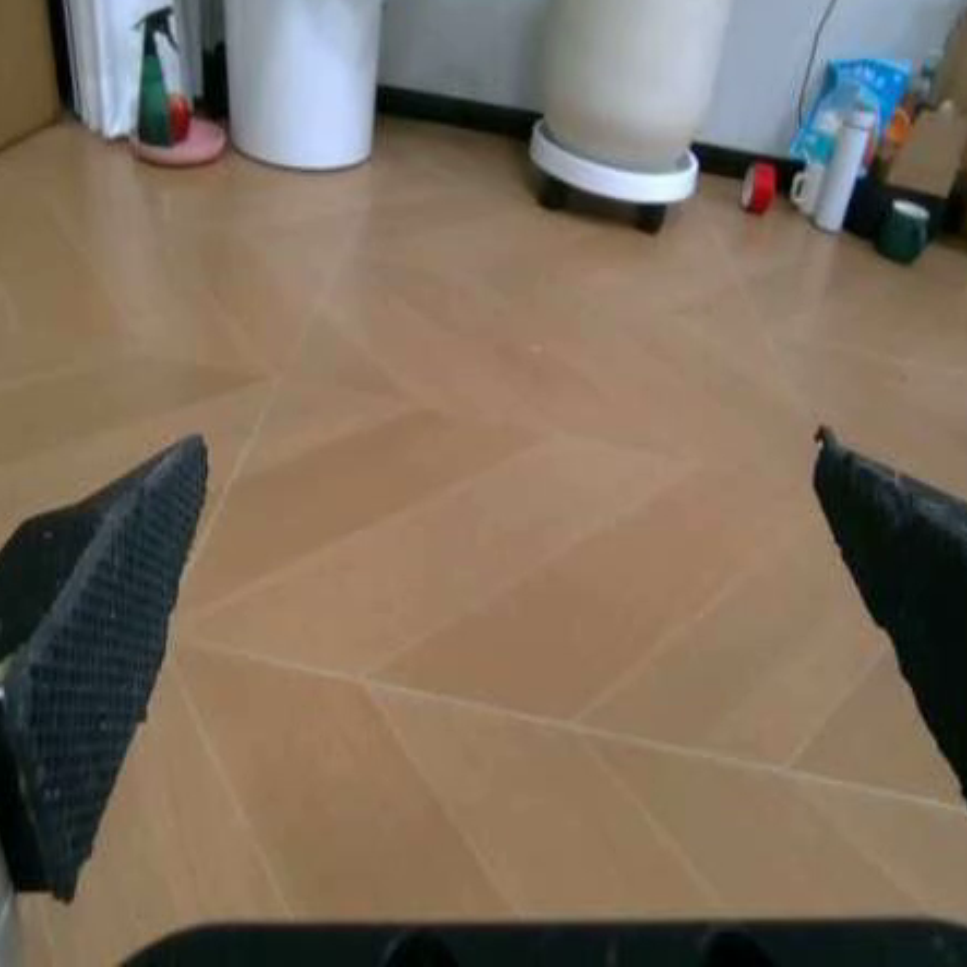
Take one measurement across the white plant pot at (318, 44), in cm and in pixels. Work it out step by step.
Real span ≈ 34.4 cm
Opposite edges: (228, 44), (378, 44)
Span in the image = 378 - 228 = 150 px
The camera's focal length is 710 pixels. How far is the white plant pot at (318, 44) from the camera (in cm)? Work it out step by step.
Depth = focal length * real span / span in the image = 710 * 34.4 / 150 = 162.8 cm
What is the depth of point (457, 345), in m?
1.180
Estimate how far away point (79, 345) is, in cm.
104.6
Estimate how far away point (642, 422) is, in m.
1.080
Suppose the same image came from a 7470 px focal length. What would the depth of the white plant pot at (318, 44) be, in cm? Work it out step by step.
Depth = focal length * real span / span in the image = 7470 * 34.4 / 150 = 1713.1 cm
